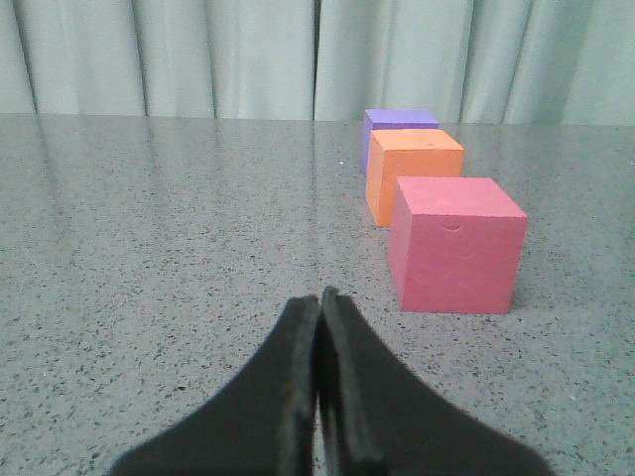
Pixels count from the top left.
For this image, is the point at [617, 372] less than 40 centimetres away from the camera? (Y/N) Y.
I need to know which is nearer the camera, the point at [231, 358] or the point at [448, 182]. The point at [231, 358].
Need the camera-distance difference: the point at [103, 313] minus the point at [340, 373]. No need to be exact. Don't use digits. Eighteen centimetres.
How far are the point at [494, 356] and the point at [448, 182] from each other? No need to be exact. Don't use digits. Ten centimetres.
Is the point at [279, 440] nearer than 10 centimetres to the camera or not? (Y/N) Y.
Say the depth of the point at [494, 356]. No need to be exact. Don't use digits. Twenty-four centimetres.
